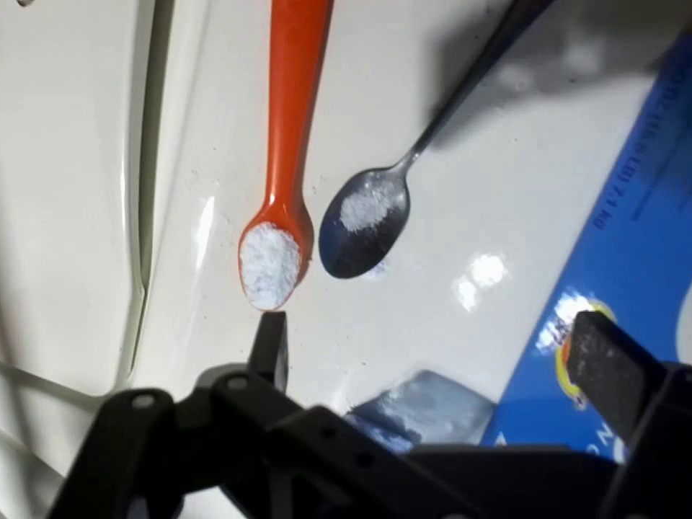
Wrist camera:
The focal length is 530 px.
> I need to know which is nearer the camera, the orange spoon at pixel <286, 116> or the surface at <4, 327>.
The orange spoon at pixel <286, 116>
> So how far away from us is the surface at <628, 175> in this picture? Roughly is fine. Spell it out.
Twenty-four centimetres
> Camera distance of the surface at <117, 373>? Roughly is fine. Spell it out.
Thirty-two centimetres
